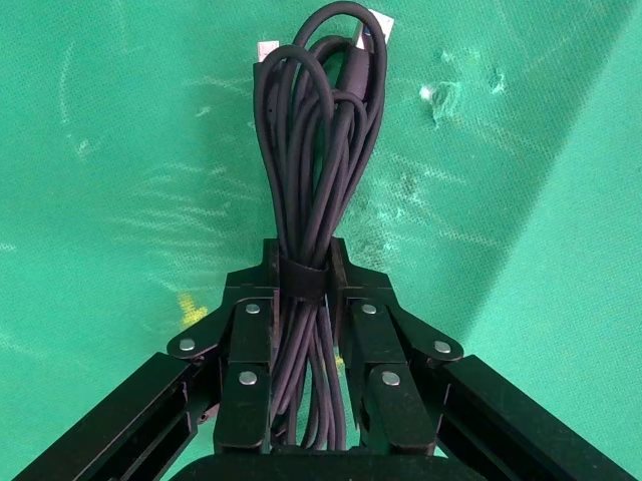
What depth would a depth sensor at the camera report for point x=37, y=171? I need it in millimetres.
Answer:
156 millimetres from the camera.
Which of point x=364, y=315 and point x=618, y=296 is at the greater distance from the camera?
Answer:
Point x=618, y=296 is deeper.
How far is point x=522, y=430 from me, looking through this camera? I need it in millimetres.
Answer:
I'd say 87 millimetres.
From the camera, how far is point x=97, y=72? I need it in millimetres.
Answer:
150 millimetres, roughly.
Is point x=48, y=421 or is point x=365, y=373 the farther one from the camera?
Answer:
I think point x=48, y=421.
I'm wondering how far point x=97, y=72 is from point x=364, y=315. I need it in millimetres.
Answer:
Roughly 126 millimetres in a straight line.
